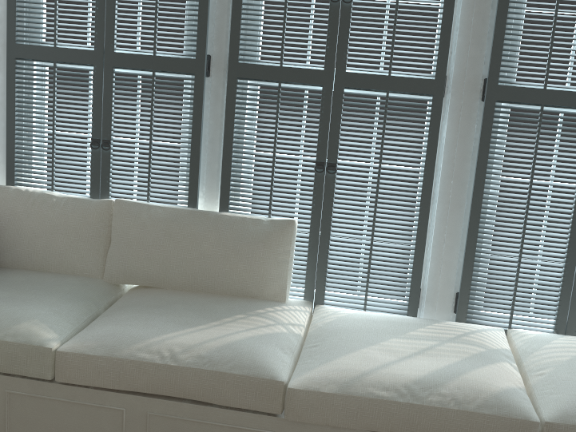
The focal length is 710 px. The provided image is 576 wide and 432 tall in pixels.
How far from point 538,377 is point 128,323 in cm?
144

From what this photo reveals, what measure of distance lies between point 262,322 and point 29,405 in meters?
0.84

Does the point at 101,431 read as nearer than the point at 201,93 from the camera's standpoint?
Yes

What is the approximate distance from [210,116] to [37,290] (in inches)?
38.3

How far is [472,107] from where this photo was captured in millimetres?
2776

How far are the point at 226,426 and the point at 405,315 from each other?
961 millimetres

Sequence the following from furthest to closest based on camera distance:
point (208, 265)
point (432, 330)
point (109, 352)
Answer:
point (208, 265), point (432, 330), point (109, 352)

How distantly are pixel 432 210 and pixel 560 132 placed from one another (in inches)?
22.8

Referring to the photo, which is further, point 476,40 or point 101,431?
point 476,40

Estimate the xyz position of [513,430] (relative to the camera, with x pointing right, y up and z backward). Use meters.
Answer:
(0.68, -0.65, -2.16)

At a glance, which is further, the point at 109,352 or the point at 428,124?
the point at 428,124

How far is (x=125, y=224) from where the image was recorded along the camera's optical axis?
2939mm

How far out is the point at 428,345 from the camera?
255 centimetres

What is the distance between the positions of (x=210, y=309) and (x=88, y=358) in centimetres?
53

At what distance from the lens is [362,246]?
2.92m

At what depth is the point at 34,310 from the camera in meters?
2.57

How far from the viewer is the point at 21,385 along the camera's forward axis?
2427 millimetres

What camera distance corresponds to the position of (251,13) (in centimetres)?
278

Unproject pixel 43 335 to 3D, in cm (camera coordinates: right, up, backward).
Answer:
(-83, -40, -242)

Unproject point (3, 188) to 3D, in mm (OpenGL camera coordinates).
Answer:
(-1224, 118, -3051)

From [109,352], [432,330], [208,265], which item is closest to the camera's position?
[109,352]

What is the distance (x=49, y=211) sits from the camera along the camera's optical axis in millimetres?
2985

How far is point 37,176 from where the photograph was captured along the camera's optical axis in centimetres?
307
